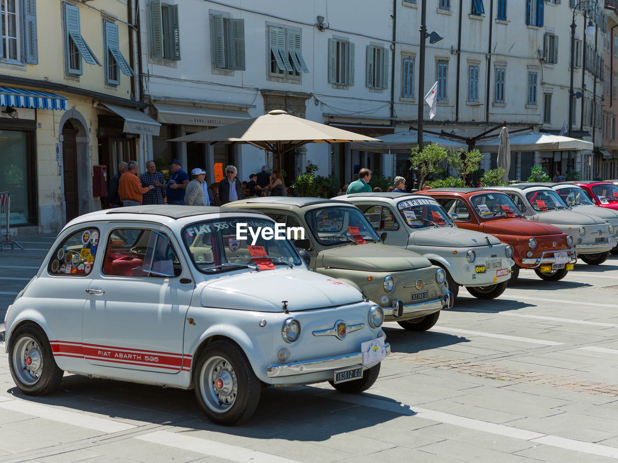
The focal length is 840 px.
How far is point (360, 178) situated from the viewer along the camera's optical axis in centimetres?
1666

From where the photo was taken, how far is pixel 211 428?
6.46m

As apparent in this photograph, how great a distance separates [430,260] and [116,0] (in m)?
16.4

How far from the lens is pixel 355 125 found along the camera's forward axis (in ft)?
114

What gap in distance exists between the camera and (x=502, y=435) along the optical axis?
6.28 metres

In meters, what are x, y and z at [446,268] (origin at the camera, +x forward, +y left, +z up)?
(12.08, -1.99, -0.54)

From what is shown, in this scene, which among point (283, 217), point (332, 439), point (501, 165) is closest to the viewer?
point (332, 439)

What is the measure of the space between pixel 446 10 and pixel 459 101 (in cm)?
432

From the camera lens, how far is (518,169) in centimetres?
4468

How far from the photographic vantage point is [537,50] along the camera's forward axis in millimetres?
44632

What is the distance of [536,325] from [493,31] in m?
33.2

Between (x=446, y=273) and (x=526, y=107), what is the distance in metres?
34.2

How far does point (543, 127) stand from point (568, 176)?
23.7ft

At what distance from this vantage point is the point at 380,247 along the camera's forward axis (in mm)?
10447

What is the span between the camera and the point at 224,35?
28.4 m

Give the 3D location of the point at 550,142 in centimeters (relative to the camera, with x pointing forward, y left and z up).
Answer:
(3055, -886, 327)

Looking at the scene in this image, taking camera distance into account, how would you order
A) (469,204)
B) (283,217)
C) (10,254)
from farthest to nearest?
(10,254) → (469,204) → (283,217)

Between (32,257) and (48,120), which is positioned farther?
(48,120)

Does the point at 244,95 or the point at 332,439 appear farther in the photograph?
the point at 244,95

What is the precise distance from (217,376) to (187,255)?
108 centimetres

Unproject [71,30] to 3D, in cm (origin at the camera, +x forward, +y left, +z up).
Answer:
(2238, 632, 535)

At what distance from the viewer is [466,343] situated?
10.0 metres

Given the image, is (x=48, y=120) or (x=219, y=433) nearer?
(x=219, y=433)
